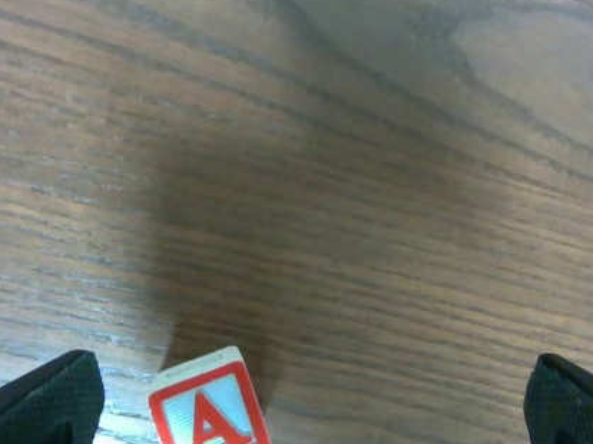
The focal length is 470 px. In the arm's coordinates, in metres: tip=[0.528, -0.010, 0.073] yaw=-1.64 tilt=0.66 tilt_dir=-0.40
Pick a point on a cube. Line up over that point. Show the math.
Cube: pixel (209, 417)
Spot straight below the gripper: (253, 339)
Gap right in the picture ≈ -0.017 m
Gap up in the picture ≈ -0.019 m
Picture right, in the arm's axes = (cos(yaw), sin(yaw)) = (cos(-1.64), sin(-1.64)) = (-0.069, -0.998)
Picture up, in the arm's axes = (-sin(yaw), cos(yaw)) = (0.998, -0.069)
Move = gap right × picture right + gap up × picture up = -0.017 × (-0.069, -0.998) + (-0.019) × (0.998, -0.069) = (-0.018, 0.018) m
Target = tip + move = (0.528, -0.010) + (-0.018, 0.018) = (0.510, 0.008) m
Length of the move = √((-0.018)² + 0.018²) = 0.025 m
Lined up before the move (within 0.02 m)? 0.025 ≥ 0.02, so no
